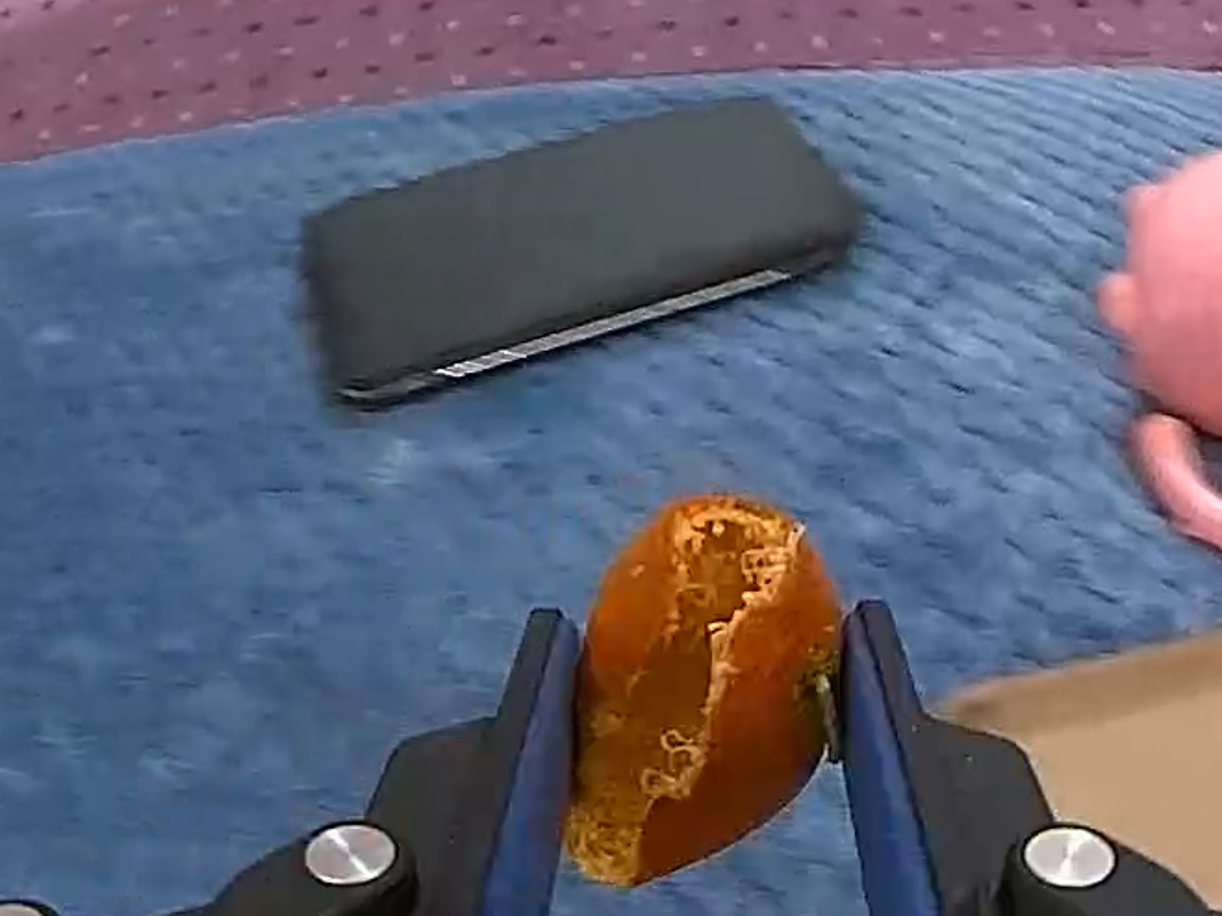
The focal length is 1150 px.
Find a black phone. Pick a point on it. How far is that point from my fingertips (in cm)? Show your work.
Where the fingertips would meet: at (701, 662), depth ≈ 13.1 cm
Black phone: at (483, 266), depth ≈ 31.1 cm
Ahead = object depth - fingertip depth = 31.1 - 13.1 = 18.0 cm
Right of the fingertips ≈ -6.0 cm
Down from the fingertips ≈ -6.1 cm
Distance = sqrt(ahead^2 + right^2 + down^2) = sqrt(18.0^2 + (-6.0)^2 + (-6.1)^2) = 19.9 cm
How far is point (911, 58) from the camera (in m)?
0.936
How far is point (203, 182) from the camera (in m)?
0.366
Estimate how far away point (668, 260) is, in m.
0.311
